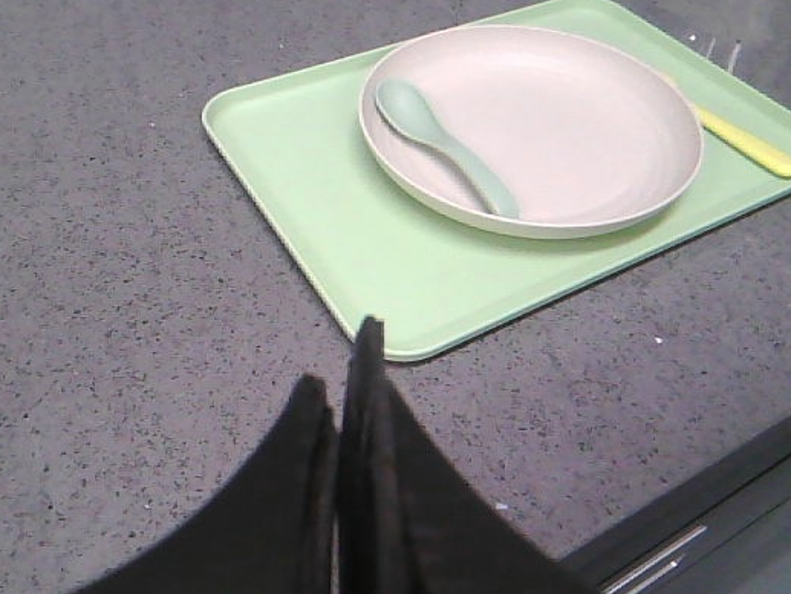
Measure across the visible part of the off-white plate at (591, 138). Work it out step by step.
True size: about 22.1 cm
Edges: (360, 106), (702, 158)
Size in pixels = sqrt((702 - 360)^2 + (158 - 106)^2) = 346 px
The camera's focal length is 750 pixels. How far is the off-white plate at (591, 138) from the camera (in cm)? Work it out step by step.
Distance = focal length * true size / size in pixels = 750 * 22.1 / 346 = 47.9 cm
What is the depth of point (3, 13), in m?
0.641
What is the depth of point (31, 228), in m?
0.458
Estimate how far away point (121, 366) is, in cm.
38.7
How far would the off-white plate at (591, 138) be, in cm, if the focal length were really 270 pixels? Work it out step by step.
Distance = focal length * true size / size in pixels = 270 * 22.1 / 346 = 17.2 cm
